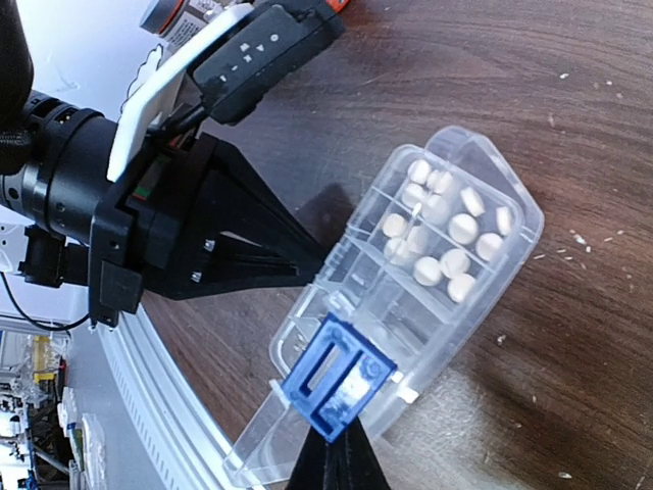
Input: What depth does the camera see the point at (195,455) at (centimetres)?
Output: 23.2 centimetres
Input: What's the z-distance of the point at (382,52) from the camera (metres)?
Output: 0.190 metres
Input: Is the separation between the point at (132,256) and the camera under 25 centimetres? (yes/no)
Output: yes
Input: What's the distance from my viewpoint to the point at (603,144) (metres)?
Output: 0.106 metres
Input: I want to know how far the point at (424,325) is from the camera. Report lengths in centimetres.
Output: 13.7 centimetres
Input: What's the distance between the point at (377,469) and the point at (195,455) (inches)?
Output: 9.5 inches
